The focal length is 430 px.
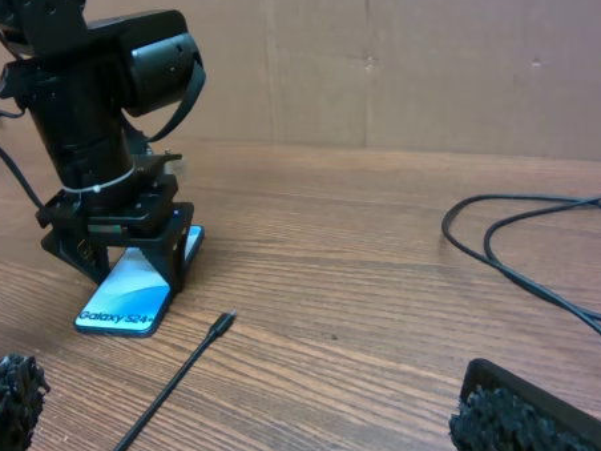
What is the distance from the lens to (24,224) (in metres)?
0.525

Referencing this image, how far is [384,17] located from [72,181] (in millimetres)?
432

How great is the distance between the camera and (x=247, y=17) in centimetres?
60.6

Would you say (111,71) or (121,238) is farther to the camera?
(121,238)

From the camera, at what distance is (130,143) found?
1.186ft

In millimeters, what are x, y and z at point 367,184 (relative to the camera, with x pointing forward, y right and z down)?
(542, 80, -51)

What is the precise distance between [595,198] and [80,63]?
49.0 centimetres

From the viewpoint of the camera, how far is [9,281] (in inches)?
16.62

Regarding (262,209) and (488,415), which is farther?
(262,209)

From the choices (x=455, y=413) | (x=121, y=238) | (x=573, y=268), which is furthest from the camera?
(x=573, y=268)

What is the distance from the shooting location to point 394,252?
0.420m

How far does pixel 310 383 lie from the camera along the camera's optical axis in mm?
299

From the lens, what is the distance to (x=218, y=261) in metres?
0.427

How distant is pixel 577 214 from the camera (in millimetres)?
452

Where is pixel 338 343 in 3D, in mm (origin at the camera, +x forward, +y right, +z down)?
(328, 27, 88)

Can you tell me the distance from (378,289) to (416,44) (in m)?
0.337

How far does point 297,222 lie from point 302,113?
0.237 m

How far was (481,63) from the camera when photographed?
0.535 meters

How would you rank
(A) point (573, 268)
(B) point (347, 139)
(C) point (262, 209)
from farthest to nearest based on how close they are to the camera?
(B) point (347, 139) → (C) point (262, 209) → (A) point (573, 268)

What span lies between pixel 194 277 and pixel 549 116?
17.79 inches

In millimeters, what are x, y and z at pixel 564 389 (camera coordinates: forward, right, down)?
(288, 164, 102)

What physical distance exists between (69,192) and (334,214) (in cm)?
27.7

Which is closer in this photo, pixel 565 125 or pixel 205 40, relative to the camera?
pixel 565 125
